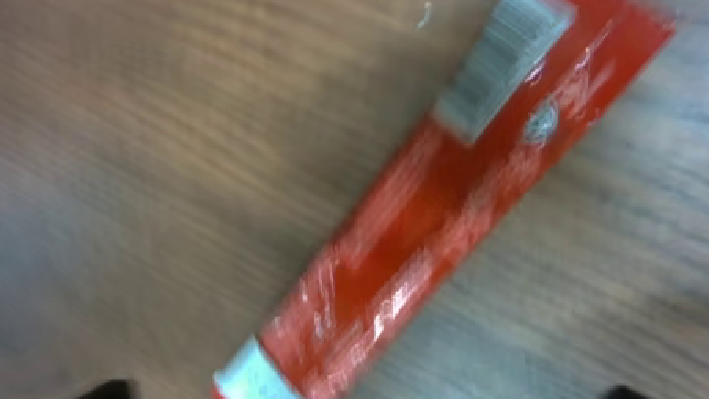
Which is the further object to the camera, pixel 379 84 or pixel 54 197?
pixel 54 197

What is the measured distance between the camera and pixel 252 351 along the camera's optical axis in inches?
5.75

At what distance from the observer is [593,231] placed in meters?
0.12

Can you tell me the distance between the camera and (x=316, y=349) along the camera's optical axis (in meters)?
0.14

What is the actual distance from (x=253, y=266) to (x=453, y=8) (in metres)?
0.09

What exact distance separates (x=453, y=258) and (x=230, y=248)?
0.224 feet

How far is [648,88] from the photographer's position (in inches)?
4.25

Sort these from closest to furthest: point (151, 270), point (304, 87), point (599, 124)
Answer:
point (599, 124) < point (304, 87) < point (151, 270)

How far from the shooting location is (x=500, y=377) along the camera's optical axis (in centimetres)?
12.7

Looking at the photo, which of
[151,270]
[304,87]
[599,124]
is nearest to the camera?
[599,124]

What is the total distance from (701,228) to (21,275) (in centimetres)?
21.4

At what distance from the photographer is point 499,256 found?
124 mm

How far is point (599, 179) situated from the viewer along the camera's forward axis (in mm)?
113

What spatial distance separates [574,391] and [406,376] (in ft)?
0.14

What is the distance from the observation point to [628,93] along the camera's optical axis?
109mm

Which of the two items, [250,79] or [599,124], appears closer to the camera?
[599,124]

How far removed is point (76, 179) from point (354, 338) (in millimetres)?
109

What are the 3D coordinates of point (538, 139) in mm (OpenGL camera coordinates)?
(39, 13, -108)

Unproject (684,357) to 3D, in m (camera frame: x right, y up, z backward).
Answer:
(0.075, -0.036, -0.111)

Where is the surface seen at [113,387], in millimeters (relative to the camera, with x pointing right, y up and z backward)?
(-42, -33, -88)

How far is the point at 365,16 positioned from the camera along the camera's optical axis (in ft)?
0.42

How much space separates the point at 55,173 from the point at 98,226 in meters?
0.02

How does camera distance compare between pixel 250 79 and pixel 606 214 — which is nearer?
pixel 606 214
